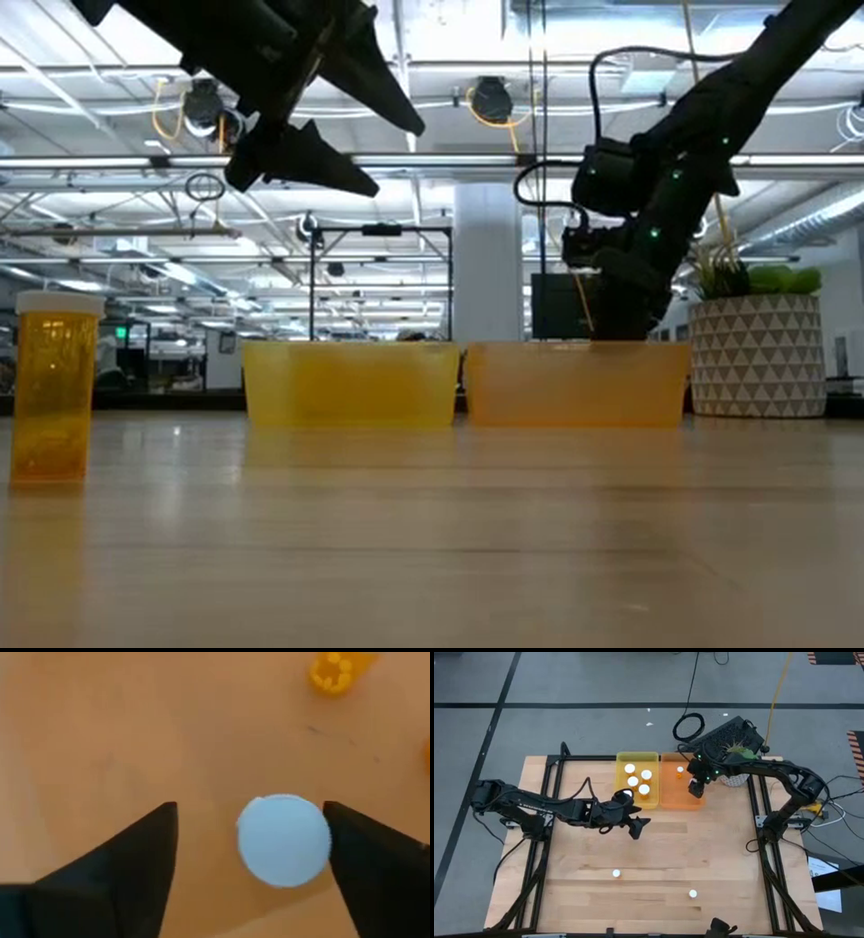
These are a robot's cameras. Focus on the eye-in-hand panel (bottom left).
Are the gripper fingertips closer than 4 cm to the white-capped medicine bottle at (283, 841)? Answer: yes
